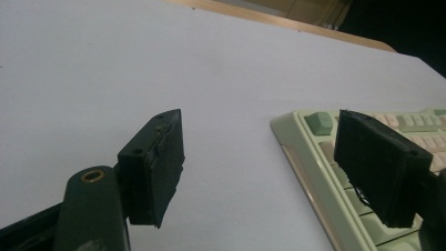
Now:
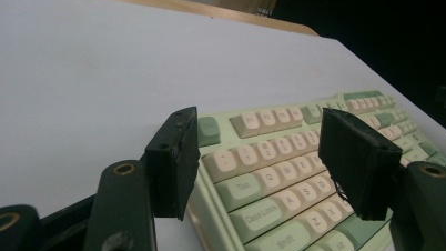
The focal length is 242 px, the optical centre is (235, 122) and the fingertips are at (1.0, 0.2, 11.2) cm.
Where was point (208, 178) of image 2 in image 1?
[325, 160]
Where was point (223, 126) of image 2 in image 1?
[334, 121]
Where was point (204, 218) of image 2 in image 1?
[323, 192]
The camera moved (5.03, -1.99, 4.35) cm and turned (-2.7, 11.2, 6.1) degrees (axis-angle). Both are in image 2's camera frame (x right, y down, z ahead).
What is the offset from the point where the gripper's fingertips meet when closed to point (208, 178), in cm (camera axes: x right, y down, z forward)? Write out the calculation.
Same point in image 1: (325, 160)
Lens distortion: small
With the camera's turn undone = (325, 160) rotated by (2.7, -11.2, -6.1) degrees = (277, 140)
Parallax in x = 277 - 208 = 69 px
Pixels from centre = 277 - 235 = 42 px
Depth = (focal length × move right - pixels from centre × move ahead) / parallax = (242 × 5.03 - 42 × 4.35) / 69 = (1217.26 - 182.7) / 69 = 1034.56 / 69 = 15.0 cm
Right of the camera = (x - centre x) × depth / focal length = (208 - 235) × 15.0 / 242 = -1.7 cm
Down from the camera = (y - centre y) × depth / focal length = (178 - 122) × 15.0 / 242 = 3.5 cm
From the fingertips = (right, down, depth) - fingertips = (-1.7, 3.5, 15.0) - (1.0, 0.2, 11.2) = (-2.7, 3.3, 3.8) cm
Between the fingers? no
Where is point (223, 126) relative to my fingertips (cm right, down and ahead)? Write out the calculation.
Same point in image 1: (334, 121)
Lens distortion: small
With the camera's turn undone = (334, 121) rotated by (2.7, -11.2, -6.1) degrees = (281, 102)
Parallax in x = 281 - 223 = 58 px
Pixels from centre = 281 - 235 = 46 px
Depth = (focal length × move right - pixels from centre × move ahead) / parallax = (242 × 5.03 - 46 × 4.35) / 58 = (1217.26 - 200.1) / 58 = 1017.16 / 58 = 17.5 cm
Right of the camera = (x - centre x) × depth / focal length = (223 - 235) × 17.5 / 242 = -0.9 cm
Down from the camera = (y - centre y) × depth / focal length = (126 - 122) × 17.5 / 242 = 0.3 cm
From the fingertips = (right, down, depth) - fingertips = (-0.9, 0.3, 17.5) - (1.0, 0.2, 11.2) = (-1.9, 0.1, 6.3) cm
Between the fingers? no
